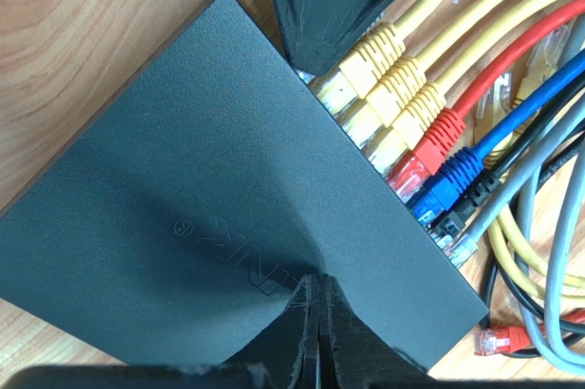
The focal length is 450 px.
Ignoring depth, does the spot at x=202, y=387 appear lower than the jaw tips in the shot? yes
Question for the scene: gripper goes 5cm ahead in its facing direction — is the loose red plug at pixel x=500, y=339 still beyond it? no
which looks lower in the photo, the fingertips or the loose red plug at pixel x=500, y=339 the loose red plug at pixel x=500, y=339
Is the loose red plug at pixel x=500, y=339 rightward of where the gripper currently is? yes
